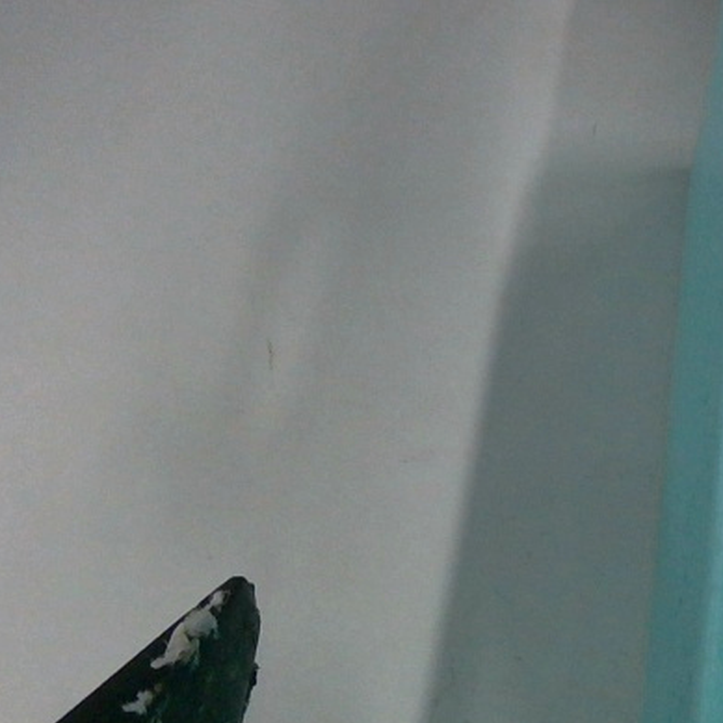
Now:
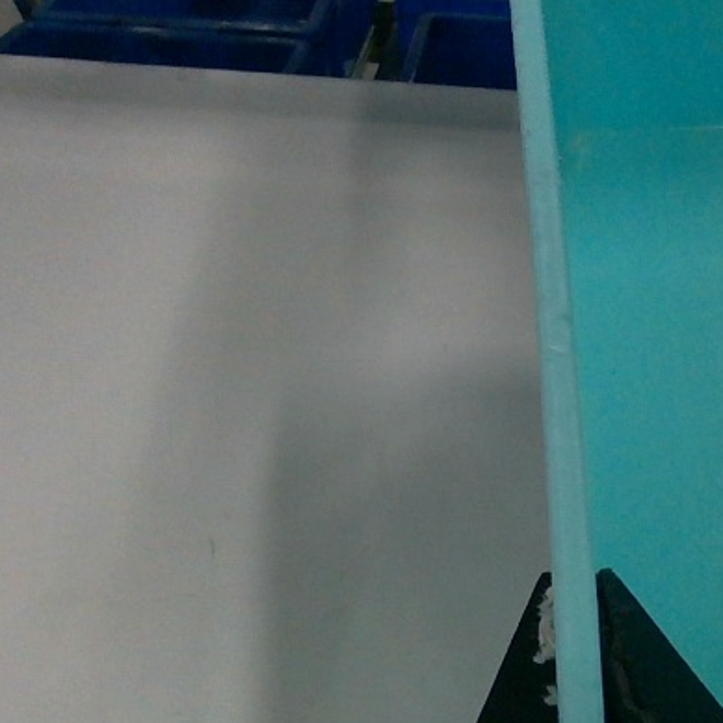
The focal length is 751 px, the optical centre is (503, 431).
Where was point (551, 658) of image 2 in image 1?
on the gripper
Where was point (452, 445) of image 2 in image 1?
[571, 229]
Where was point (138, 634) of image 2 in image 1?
[154, 424]
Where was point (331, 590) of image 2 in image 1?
[399, 395]
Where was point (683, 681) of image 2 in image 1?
on the gripper
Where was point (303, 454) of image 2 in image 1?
[377, 224]
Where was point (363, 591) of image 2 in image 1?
[439, 402]
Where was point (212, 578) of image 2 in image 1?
[250, 366]
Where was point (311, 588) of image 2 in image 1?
[373, 390]
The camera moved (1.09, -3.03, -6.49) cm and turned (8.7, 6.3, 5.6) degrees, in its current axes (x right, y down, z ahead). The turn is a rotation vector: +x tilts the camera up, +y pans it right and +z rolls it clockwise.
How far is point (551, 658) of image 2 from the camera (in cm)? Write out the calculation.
Match in image 1: it moves with the camera, so can't triangulate
Estimated depth ≈ 7.6 cm
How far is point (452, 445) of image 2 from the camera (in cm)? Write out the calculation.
Match in image 1: (571, 229)
Lens distortion: small
Corrected for the turn = (571, 229) rotated by (-8.7, -6.3, -5.6) degrees = (474, 346)
Parallax in y = 346 - 445 = -99 px
Pixels from centre = 346 - 431 = -85 px
Depth = (focal length × move down - pixels from centre × move ahead) / parallax = (751 × (-3.03) - (-85) × (-6.49)) / (-99) = (-2275.53 - 551.65) / (-99) = -2827.18 / (-99) = 28.6 cm
